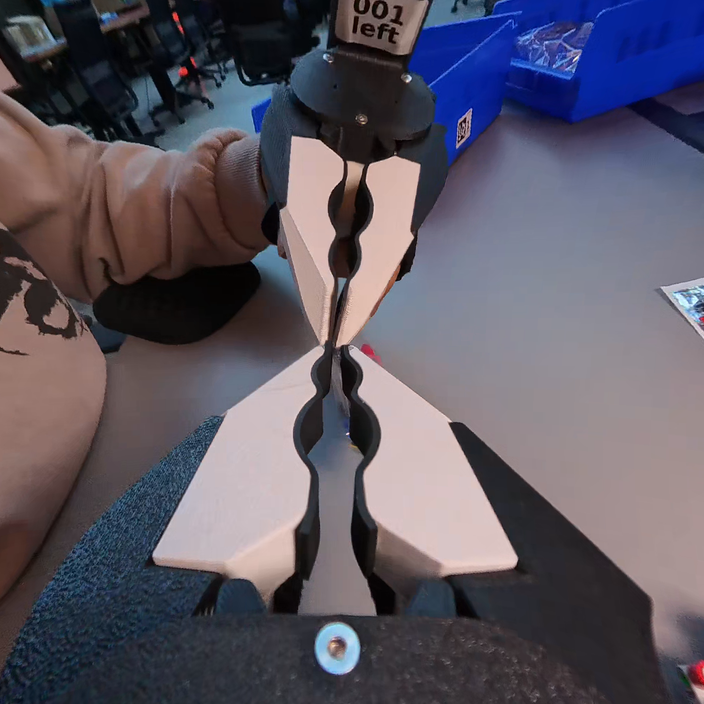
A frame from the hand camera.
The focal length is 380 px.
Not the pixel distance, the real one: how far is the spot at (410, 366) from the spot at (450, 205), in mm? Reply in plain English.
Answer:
The segment joining the spot at (410, 366) and the spot at (450, 205) has a length of 232 millimeters.
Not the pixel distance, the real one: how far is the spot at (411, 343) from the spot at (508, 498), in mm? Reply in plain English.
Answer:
The segment joining the spot at (411, 343) and the spot at (508, 498) has a length of 221 millimeters.
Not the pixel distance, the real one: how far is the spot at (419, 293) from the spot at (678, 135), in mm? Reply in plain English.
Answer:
The segment joining the spot at (419, 293) and the spot at (678, 135) has a length of 345 millimeters.
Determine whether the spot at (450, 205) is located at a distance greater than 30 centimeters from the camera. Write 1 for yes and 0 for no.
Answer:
1
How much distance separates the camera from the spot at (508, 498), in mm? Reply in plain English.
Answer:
The spot at (508, 498) appears at a camera distance of 74 millimeters.
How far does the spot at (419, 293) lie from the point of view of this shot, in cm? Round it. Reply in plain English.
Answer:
The estimated depth of the spot at (419, 293) from the camera is 33 centimeters.
